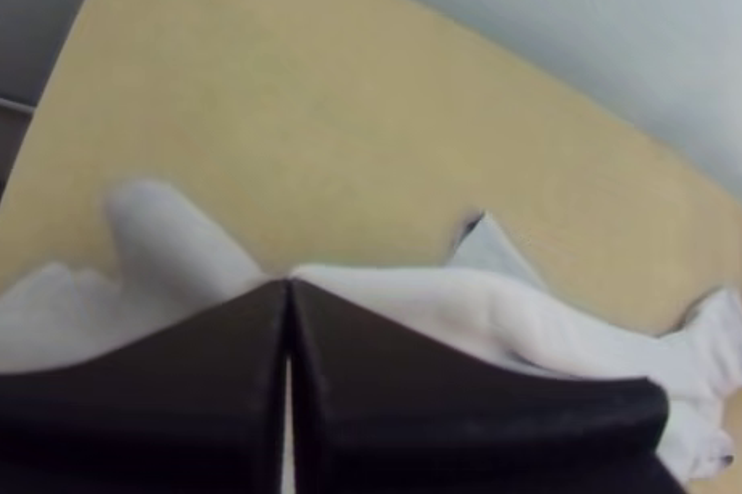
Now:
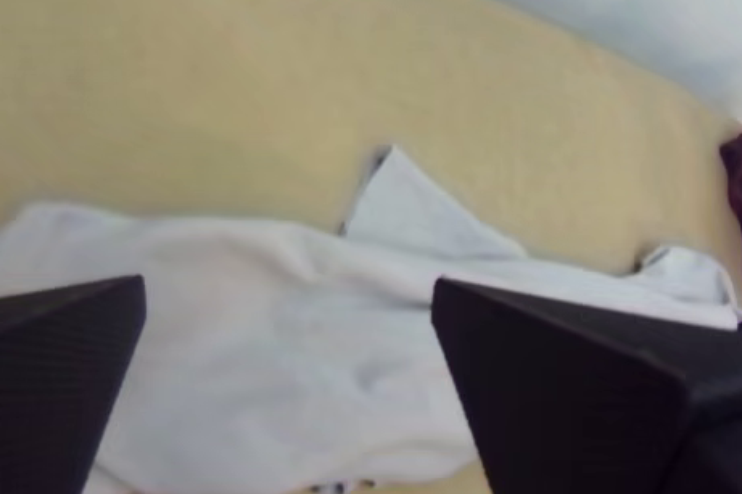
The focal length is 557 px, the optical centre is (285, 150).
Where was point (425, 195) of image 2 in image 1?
[510, 264]
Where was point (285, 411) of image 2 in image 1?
hidden
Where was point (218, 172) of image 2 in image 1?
[330, 212]
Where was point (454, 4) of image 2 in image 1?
[545, 91]
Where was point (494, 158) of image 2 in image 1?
[571, 239]
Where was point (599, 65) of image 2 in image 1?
[666, 166]
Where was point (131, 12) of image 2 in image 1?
[262, 50]
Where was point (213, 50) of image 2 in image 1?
[334, 99]
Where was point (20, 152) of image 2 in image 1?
[145, 159]
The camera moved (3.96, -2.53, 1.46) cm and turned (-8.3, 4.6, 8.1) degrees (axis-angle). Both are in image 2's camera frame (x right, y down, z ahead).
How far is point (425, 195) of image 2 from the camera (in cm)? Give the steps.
Match in image 1: (510, 264)
Lens distortion: too large to triangulate
Estimated depth ≈ 37.2 cm
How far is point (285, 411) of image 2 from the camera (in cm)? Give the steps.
Match in image 1: hidden, so can't triangulate
Estimated depth ≈ 27.6 cm
